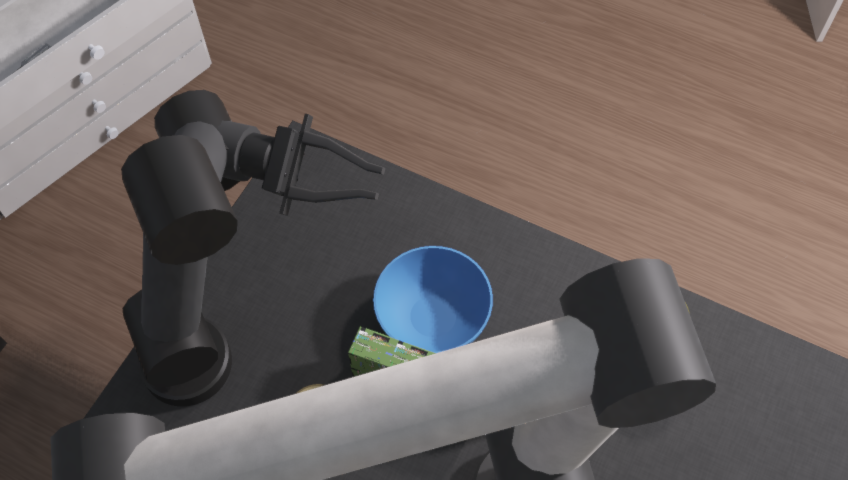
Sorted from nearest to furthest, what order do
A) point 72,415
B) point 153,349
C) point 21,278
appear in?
point 153,349 → point 72,415 → point 21,278

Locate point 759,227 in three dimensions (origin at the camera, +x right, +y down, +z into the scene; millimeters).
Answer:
(751, -28, 2254)

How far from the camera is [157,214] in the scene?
104.0 cm

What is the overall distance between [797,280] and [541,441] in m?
1.333

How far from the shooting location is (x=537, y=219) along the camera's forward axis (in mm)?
2270

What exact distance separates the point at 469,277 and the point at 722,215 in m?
1.028

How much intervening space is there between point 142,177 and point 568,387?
0.499 metres

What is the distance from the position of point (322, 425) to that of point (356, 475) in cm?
46.2

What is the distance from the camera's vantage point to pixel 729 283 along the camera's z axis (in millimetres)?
2188

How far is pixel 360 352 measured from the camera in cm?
133.4

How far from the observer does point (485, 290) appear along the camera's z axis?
142.2 cm

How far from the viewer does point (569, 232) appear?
225.3cm

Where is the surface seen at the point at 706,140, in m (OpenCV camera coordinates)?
(0.664, -0.234, 2.369)

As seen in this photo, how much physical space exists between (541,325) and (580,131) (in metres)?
1.527

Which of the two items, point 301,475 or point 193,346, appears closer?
point 301,475

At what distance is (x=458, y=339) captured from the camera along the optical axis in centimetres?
142.3

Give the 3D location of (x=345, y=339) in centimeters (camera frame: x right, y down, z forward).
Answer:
(-11.2, 14.2, 143.9)

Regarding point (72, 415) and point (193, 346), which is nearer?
point (193, 346)

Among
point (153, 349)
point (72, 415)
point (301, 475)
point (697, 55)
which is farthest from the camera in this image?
point (697, 55)

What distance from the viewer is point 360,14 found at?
256.5 centimetres

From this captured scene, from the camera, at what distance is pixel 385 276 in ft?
4.683

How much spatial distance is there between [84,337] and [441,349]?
1045mm

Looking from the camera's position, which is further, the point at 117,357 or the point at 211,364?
the point at 117,357
